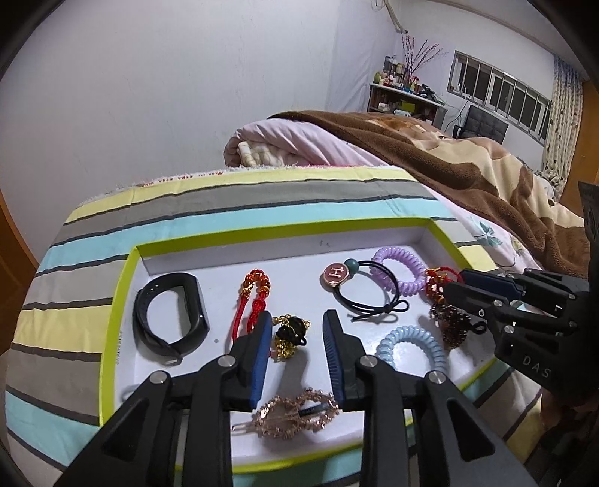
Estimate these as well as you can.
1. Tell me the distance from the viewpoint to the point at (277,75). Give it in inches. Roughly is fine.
About 43 inches.
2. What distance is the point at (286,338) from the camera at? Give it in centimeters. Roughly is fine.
About 13 centimeters.
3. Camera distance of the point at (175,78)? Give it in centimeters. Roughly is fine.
About 72 centimeters.
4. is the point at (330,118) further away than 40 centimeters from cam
Yes.
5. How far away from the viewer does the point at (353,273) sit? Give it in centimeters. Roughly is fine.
About 18 centimeters.
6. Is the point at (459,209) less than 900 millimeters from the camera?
Yes.
